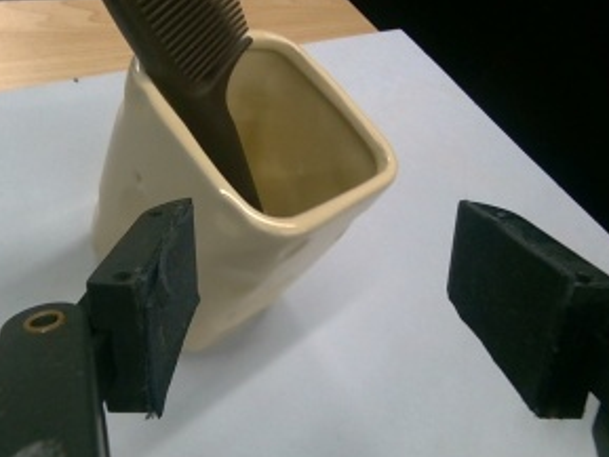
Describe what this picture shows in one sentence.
A dark comb stands in a cream ceramic cup on a pale surface, with a gripper's two black jaws in front of it.

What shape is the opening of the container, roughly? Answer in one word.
Square

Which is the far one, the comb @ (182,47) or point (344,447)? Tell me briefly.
Given the comb @ (182,47) and point (344,447), the farther one from the lens is point (344,447).

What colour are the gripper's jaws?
Black

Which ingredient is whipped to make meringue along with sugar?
Egg whites

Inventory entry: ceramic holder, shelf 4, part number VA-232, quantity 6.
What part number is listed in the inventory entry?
VA-232

